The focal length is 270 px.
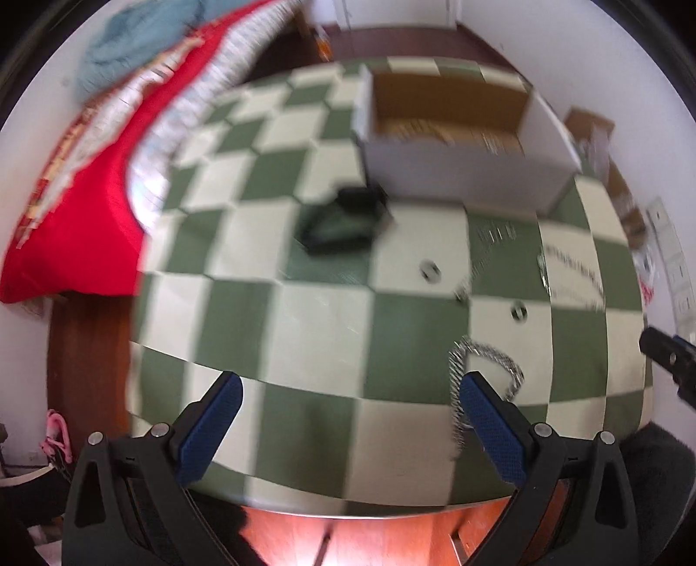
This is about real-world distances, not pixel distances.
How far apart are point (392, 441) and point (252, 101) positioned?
45.1 centimetres

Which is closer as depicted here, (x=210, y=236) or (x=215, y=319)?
(x=215, y=319)

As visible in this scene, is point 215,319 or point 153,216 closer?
point 215,319

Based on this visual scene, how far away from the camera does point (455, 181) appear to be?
17.7cm

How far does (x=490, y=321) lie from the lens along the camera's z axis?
174mm

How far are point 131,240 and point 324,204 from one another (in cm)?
35.7

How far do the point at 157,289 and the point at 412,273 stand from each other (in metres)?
0.248

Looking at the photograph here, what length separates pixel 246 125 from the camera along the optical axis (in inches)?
11.14

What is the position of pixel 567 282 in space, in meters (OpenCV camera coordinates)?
(0.186, -0.011, 0.171)

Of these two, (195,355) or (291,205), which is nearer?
(195,355)

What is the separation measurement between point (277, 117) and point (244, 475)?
0.385m

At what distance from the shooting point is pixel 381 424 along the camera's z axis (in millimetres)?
165

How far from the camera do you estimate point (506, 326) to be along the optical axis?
17.1 centimetres

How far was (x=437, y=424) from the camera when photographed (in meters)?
0.160

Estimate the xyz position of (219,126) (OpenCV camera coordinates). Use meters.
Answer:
(-0.188, -0.243, 0.296)

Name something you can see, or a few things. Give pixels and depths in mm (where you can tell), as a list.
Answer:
- thin chain [570,274]
- cardboard box [460,160]: 155 mm
- black band [343,222]
- heavy silver chain bracelet [483,370]

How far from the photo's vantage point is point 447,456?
0.496ft

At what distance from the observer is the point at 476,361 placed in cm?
16.8
